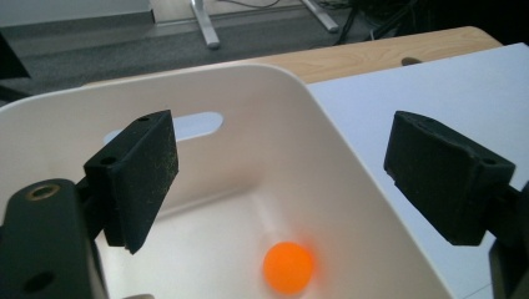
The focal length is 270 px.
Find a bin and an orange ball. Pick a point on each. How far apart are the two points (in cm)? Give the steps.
Bin: at (348, 206), depth ≈ 15.8 cm
Orange ball: at (287, 267), depth ≈ 22.9 cm
Offset in the image plane ≈ 7.3 cm
Depth offset = 22.9 − 15.8 = 7.1 cm
Straight-line distance = √(offset in the image plane² + depth offset²) = √(7.3² + 7.1²) = 10.2 cm
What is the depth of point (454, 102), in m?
0.415
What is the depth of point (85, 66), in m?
1.351
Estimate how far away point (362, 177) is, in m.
0.140
